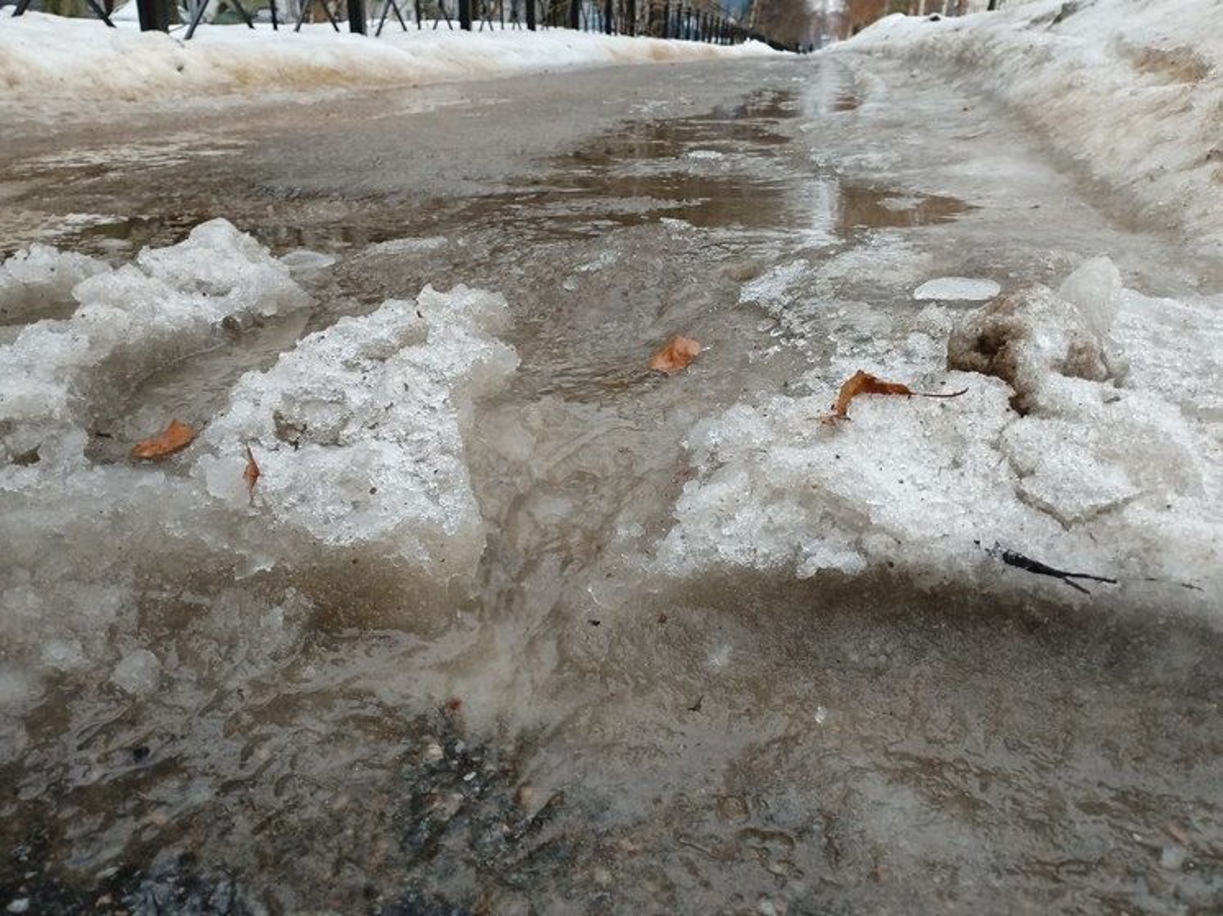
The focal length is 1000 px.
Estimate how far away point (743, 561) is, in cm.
38.6
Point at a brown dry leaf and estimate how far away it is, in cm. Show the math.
Pixel: (872, 389)
Endpoints: (820, 418), (966, 389)
Span in the image = sqrt((966 - 820)^2 + (418 - 389)^2) = 149 px
True span: about 6.8 cm
Distance from the camera = focal length * true span / span in the image = 1000 * 6.8 / 149 = 45.6 cm
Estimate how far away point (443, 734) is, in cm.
33.0
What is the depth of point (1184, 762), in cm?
31.3
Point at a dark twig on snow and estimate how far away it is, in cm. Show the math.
Pixel: (1045, 569)
Endpoints: (986, 551), (1115, 584)
Span in the image = sqrt((1115 - 986)^2 + (584 - 551)^2) = 133 px
True span: about 4.9 cm
Distance from the camera = focal length * true span / span in the image = 1000 * 4.9 / 133 = 36.8 cm
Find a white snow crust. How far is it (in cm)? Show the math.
Pixel: (956, 289)
Endpoints: (913, 290), (1000, 289)
Span in the image = sqrt((1000 - 913)^2 + (290 - 289)^2) = 87 px
True span: about 5.2 cm
Distance from the camera = focal length * true span / span in the image = 1000 * 5.2 / 87 = 59.8 cm
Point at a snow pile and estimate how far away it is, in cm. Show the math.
Pixel: (369, 431)
Endpoints: (251, 546), (504, 320)
Span in the image = sqrt((504 - 251)^2 + (546 - 320)^2) = 339 px
True span: about 15.4 cm
Distance from the camera = focal length * true span / span in the image = 1000 * 15.4 / 339 = 45.4 cm
